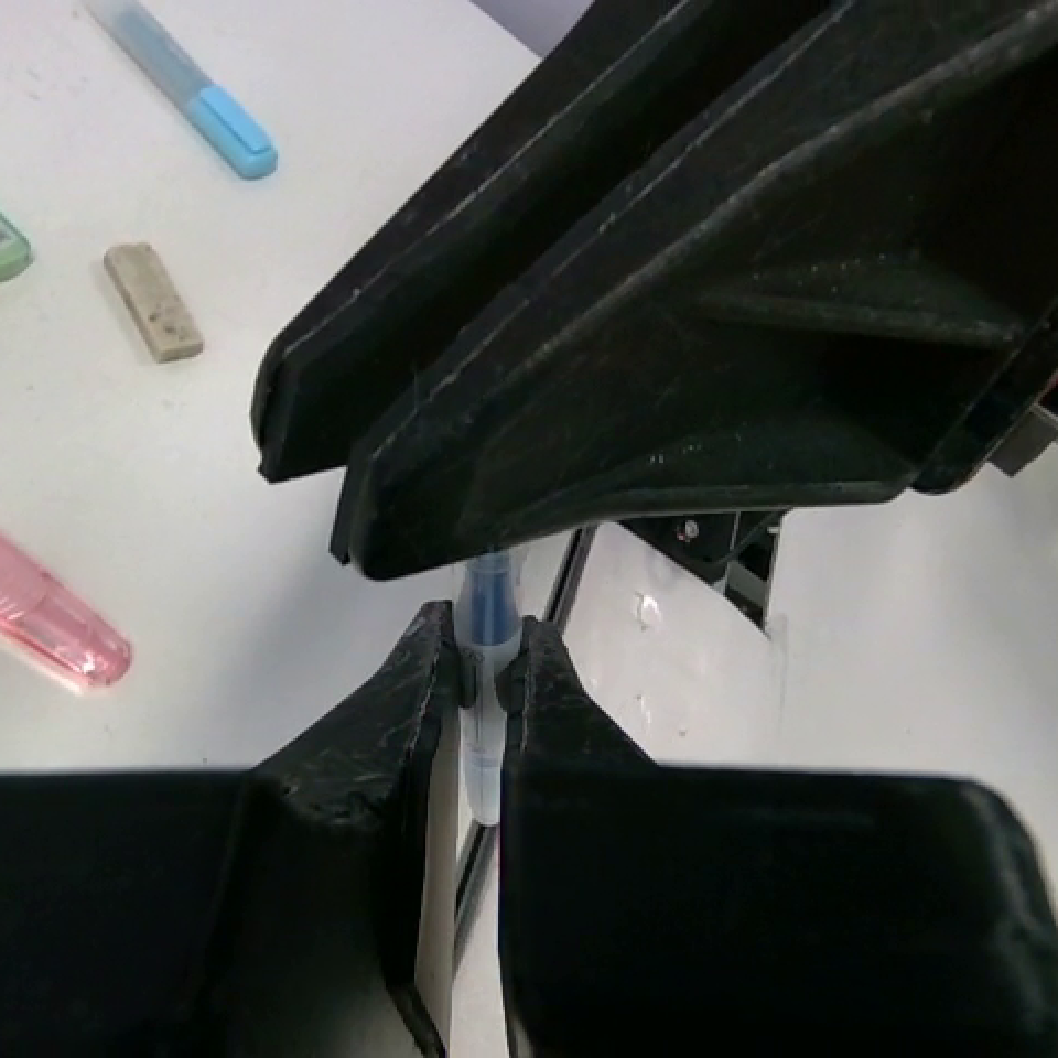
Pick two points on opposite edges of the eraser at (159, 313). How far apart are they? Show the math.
Actual span ≈ 5.7 cm
Opposite edges: (124, 246), (183, 359)
Span in the image = √((183 - 124)² + (359 - 246)²) = 127 px
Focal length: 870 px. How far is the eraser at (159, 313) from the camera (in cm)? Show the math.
Depth = focal length × actual span / span in the image = 870 × 5.7 / 127 = 39.0 cm
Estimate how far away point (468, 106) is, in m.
0.557
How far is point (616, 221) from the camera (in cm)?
7.0
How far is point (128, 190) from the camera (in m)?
0.398
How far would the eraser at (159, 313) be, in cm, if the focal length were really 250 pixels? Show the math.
Depth = focal length × actual span / span in the image = 250 × 5.7 / 127 = 11.2 cm
